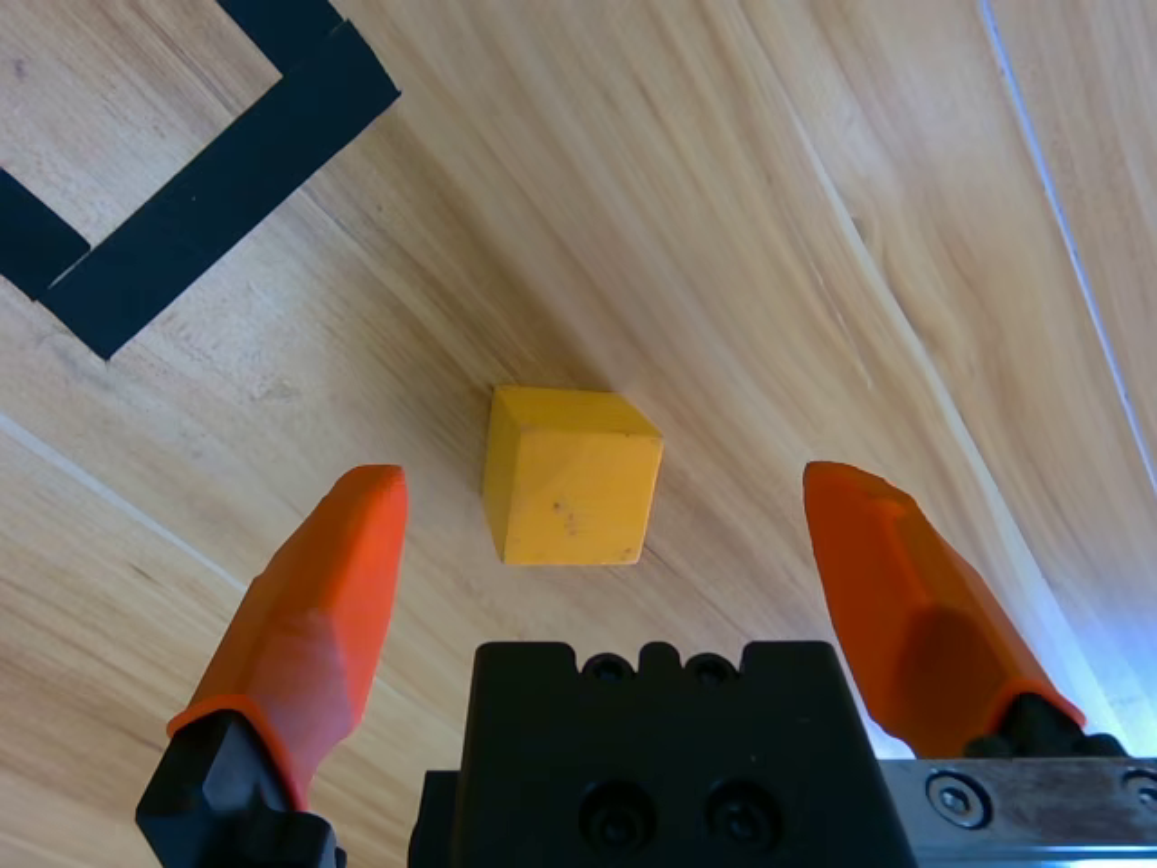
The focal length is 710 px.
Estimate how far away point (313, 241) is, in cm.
18.5
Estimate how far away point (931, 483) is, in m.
0.279
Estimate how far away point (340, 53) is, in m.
0.172
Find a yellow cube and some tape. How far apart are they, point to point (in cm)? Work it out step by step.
Yellow cube: pixel (570, 474), depth ~ 18.7 cm
Tape: pixel (199, 198), depth ~ 17.4 cm
Offset across the image ~ 11.5 cm
Depth offset = 18.7 - 17.4 = 1.3 cm
Straight-line distance = sqrt(offset across the image**2 + depth offset**2) = sqrt(11.5**2 + 1.3**2) = 11.6 cm
